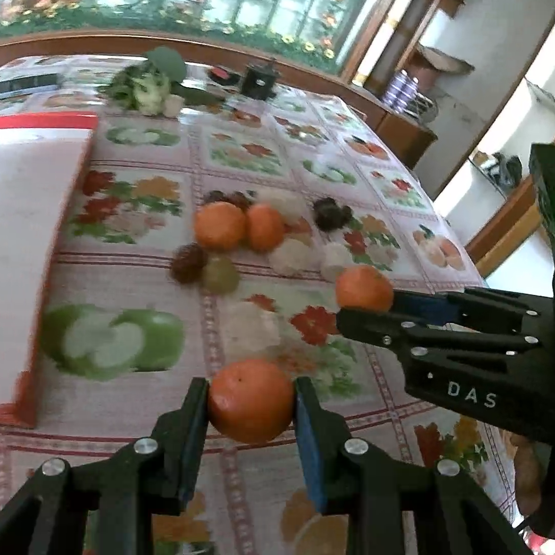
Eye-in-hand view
Prompt: Check whether the width of the green fruit is under 4.7 cm.
(a) No
(b) Yes
Response: (b)

Prompt: how far between the flowered tablecloth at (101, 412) and the green fruit at (221, 273)
(a) 11.1 cm
(b) 23.1 cm
Response: (a)

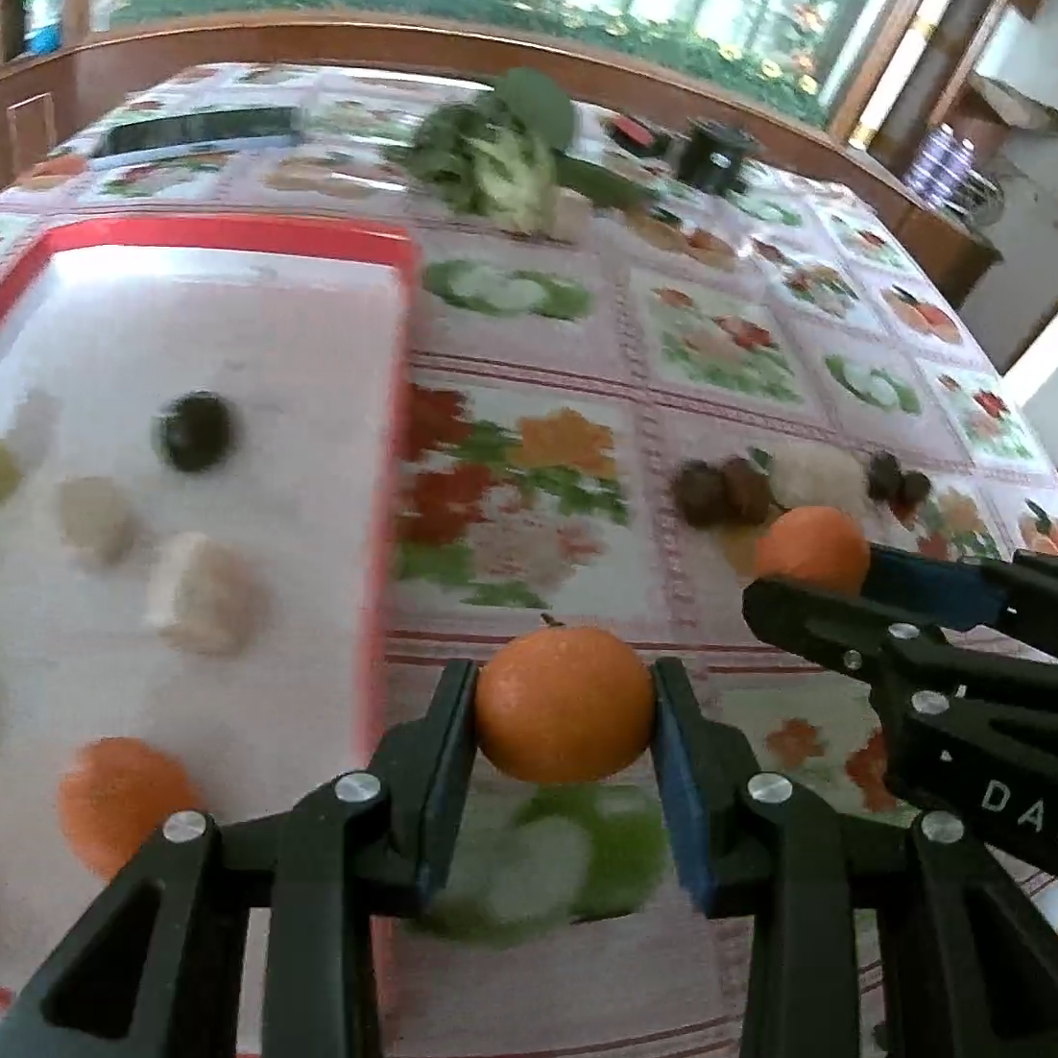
Prompt: Check whether the width of the orange tangerine is under 1 cm.
(a) Yes
(b) No
Response: (b)

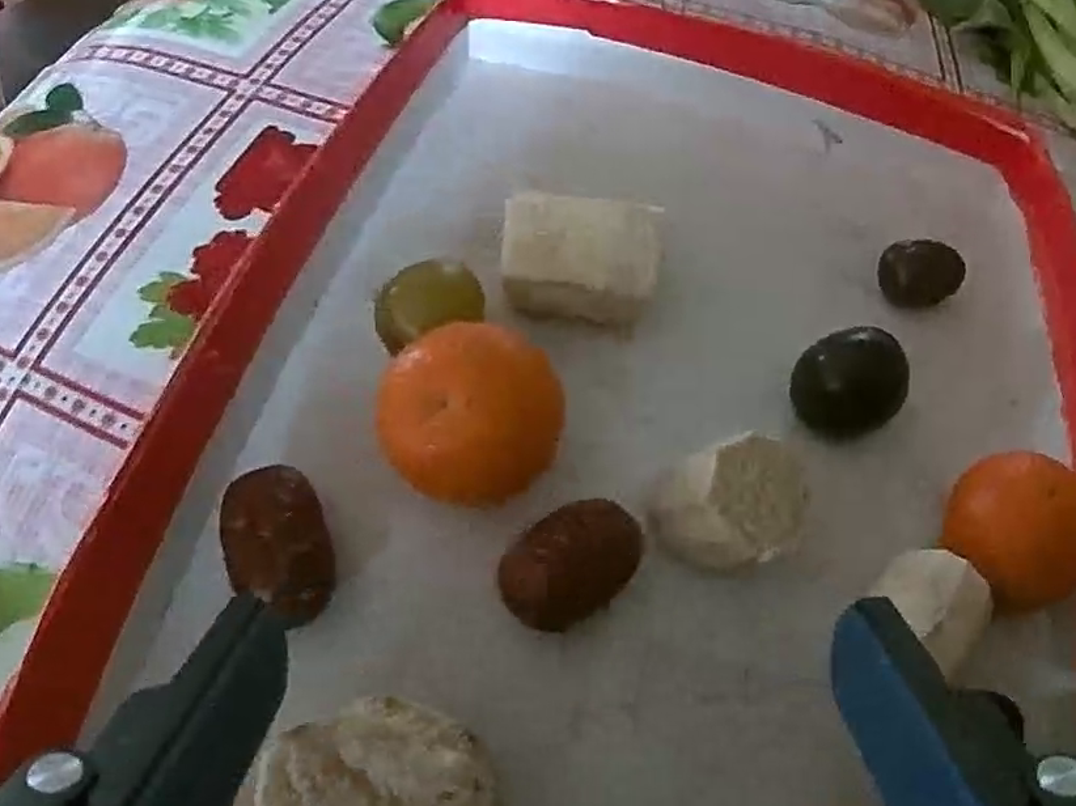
Prompt: Check whether the width of the dark red date is under 1 cm.
(a) Yes
(b) No
Response: (b)

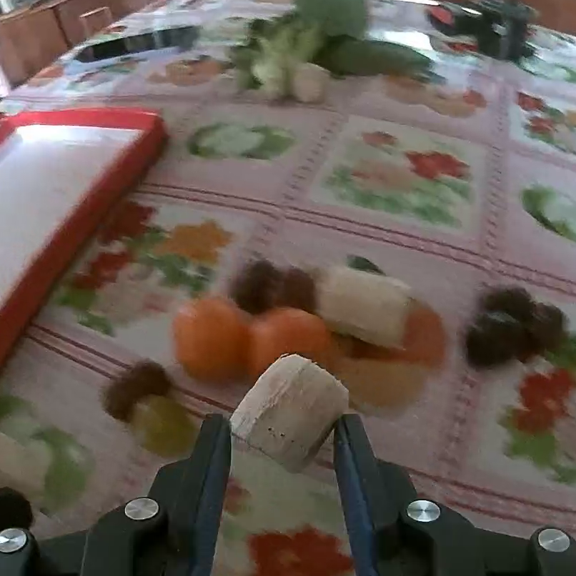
Prompt: Check whether the width of the beige chunk is under 4 cm.
(a) No
(b) Yes
Response: (b)

